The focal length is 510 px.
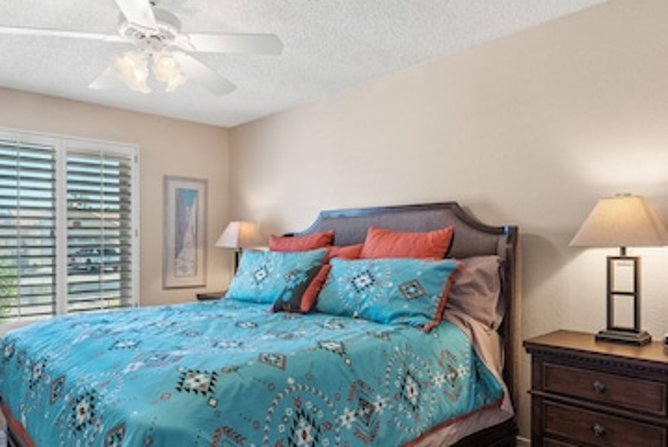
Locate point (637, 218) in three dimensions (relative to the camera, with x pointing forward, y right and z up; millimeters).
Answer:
(2323, 1324, 14)

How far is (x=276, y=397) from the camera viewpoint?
5.69 feet

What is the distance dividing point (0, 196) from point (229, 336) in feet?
8.88

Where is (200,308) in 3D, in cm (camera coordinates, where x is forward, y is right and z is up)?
(326, -89, -56)

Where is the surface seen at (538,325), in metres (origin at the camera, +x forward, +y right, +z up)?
(2.99, 1.17, -0.59)

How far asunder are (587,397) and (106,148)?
4060mm

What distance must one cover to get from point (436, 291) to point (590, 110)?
1.28m

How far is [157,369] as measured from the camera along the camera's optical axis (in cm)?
176

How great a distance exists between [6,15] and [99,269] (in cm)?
228

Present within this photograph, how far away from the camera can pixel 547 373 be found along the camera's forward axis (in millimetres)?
2406

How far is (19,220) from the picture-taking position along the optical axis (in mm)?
3926

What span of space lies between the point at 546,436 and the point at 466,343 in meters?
0.54

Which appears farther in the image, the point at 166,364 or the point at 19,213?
the point at 19,213

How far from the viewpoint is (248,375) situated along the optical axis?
1736mm

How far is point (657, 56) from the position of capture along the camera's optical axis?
263 cm

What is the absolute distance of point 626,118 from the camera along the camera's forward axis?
272 centimetres

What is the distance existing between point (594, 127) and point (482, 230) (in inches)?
31.6

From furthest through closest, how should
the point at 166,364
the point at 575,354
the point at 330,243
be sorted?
the point at 330,243 → the point at 575,354 → the point at 166,364

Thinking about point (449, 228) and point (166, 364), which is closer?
point (166, 364)

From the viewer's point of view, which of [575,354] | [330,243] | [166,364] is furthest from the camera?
[330,243]

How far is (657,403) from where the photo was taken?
2.10 meters

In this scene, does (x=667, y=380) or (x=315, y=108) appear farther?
(x=315, y=108)

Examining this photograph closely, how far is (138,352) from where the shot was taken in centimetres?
200
